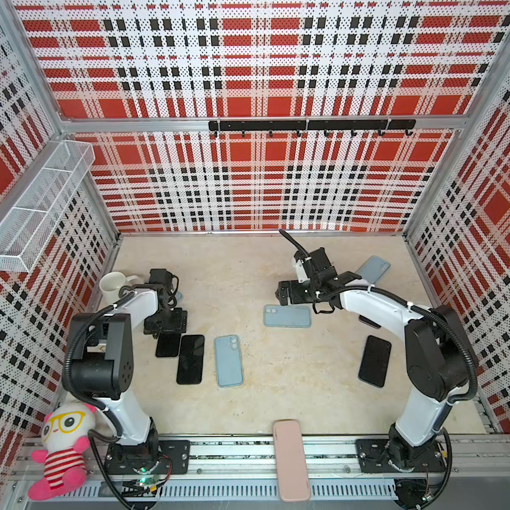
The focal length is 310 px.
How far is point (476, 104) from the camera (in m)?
0.860
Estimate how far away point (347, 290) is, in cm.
64.5
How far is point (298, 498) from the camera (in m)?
0.674
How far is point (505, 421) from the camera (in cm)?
82.0
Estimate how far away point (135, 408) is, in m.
0.618
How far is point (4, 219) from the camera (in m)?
0.675
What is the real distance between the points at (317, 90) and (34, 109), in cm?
76.6
